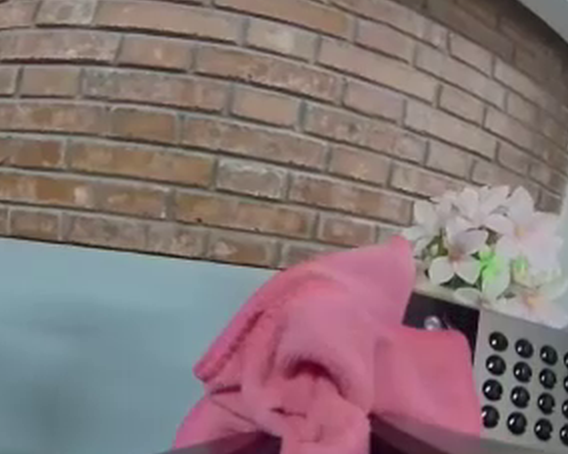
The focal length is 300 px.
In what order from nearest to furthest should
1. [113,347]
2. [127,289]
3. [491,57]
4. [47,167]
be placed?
[113,347] → [127,289] → [47,167] → [491,57]

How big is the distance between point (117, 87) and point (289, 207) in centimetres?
33.5

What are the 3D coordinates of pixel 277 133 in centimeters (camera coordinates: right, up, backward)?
(-1.2, 15.2, -48.5)

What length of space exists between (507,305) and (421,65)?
47.3 cm

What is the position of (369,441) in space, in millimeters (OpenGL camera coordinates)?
(26, -65, -75)

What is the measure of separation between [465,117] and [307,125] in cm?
32.3

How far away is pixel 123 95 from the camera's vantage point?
43.5 centimetres

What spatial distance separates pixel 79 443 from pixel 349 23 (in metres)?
0.625

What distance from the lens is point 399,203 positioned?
1.762 feet

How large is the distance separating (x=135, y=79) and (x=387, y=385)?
52.1 cm

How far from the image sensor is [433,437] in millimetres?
63

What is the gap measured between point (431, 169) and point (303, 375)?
0.551m

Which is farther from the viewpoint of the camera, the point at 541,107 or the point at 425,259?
the point at 541,107

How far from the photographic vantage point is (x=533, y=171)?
58.3 cm

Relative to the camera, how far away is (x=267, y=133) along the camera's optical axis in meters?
0.482

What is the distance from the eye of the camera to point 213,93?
459 mm

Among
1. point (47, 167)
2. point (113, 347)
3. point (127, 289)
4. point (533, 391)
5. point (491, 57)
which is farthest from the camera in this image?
point (491, 57)

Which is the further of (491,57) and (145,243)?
(491,57)

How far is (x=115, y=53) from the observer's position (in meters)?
0.422

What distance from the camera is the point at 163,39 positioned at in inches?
17.02

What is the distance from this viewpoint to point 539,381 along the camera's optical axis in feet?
0.301

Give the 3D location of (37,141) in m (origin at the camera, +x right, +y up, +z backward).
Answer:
(-0.396, 0.152, -0.417)

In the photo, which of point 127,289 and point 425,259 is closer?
point 425,259
